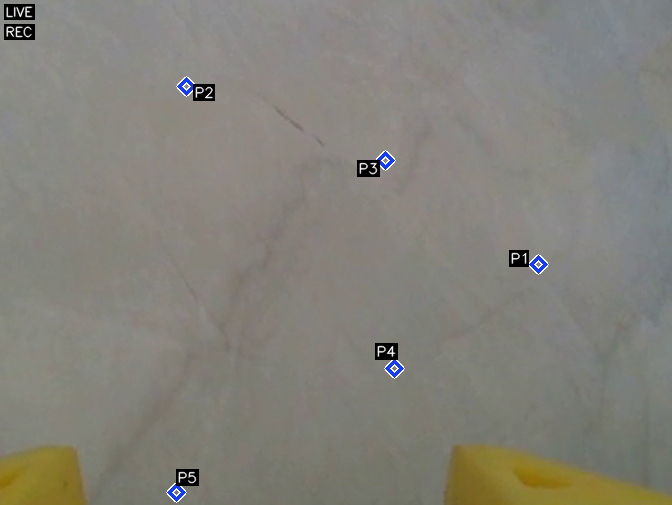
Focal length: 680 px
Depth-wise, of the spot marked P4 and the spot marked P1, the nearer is the spot marked P4.
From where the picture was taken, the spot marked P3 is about 8 inches away.
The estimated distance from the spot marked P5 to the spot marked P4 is 3 inches.
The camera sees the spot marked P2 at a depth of 6 inches.
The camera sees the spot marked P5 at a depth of 5 inches.
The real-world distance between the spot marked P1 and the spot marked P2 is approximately 6 inches.
